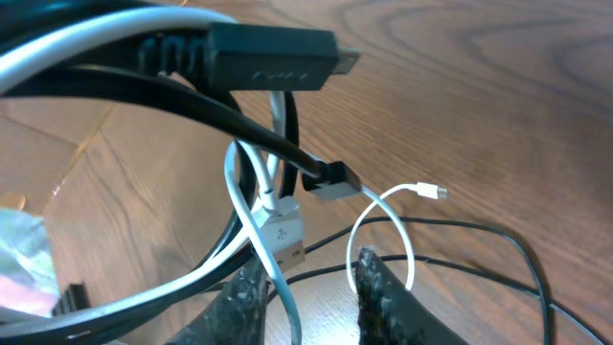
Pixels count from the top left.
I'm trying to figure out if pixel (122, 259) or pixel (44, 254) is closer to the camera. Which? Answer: Pixel (122, 259) is closer to the camera.
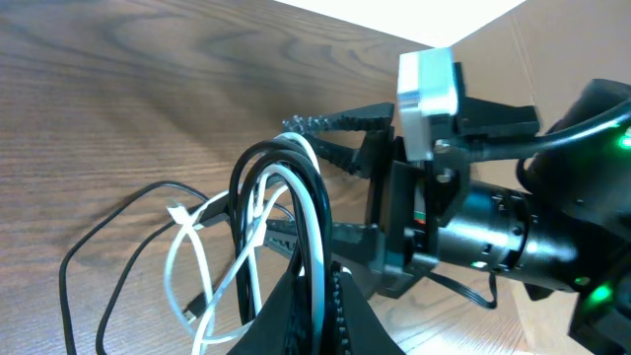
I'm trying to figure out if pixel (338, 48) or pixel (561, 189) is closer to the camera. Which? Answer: Pixel (561, 189) is closer to the camera.
